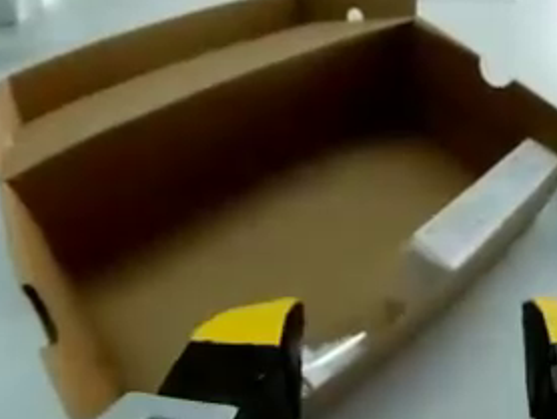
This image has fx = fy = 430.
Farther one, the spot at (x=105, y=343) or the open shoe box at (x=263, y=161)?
the open shoe box at (x=263, y=161)
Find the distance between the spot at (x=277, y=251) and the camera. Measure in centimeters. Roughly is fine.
26 cm
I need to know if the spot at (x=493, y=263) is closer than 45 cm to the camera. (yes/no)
yes
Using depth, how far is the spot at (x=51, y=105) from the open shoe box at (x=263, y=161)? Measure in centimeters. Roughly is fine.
19 cm
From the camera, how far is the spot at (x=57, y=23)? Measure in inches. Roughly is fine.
18 in
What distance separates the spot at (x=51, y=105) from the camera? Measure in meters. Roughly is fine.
0.31 m
